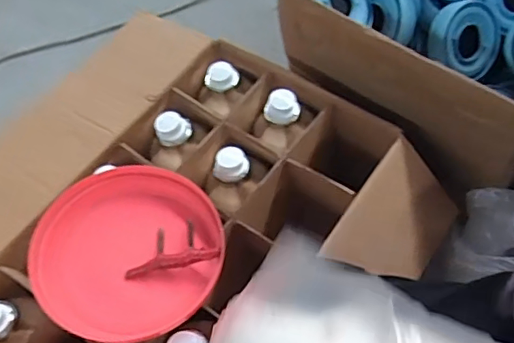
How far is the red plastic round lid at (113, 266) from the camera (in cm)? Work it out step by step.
Edges: (27, 252), (224, 252)
True size ≈ 25.4 cm
Size in the image = 224 - 27 = 197 px
Focal length ≈ 530 px
Depth = focal length * true size / size in the image = 530 * 25.4 / 197 = 68.3 cm
